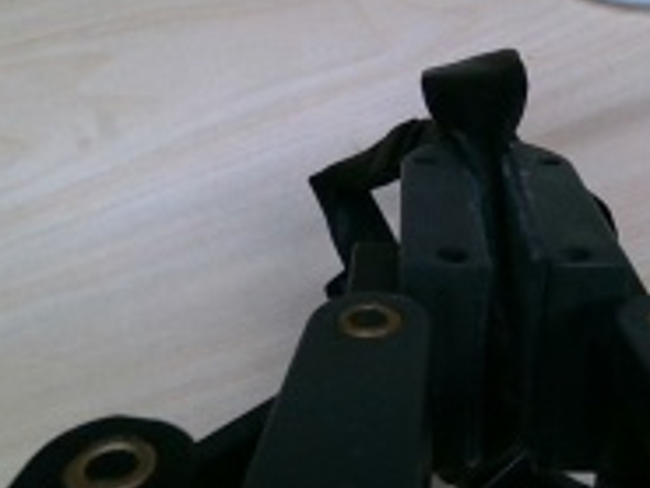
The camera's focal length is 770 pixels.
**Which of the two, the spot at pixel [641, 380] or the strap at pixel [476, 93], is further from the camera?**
the strap at pixel [476, 93]

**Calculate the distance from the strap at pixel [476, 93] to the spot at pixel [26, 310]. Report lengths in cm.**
roughly 16 centimetres

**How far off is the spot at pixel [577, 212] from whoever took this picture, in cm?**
roughly 9 centimetres

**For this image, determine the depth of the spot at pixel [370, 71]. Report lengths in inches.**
roughly 9 inches

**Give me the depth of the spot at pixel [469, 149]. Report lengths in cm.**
roughly 11 centimetres

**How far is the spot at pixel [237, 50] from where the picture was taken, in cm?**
roughly 25 centimetres

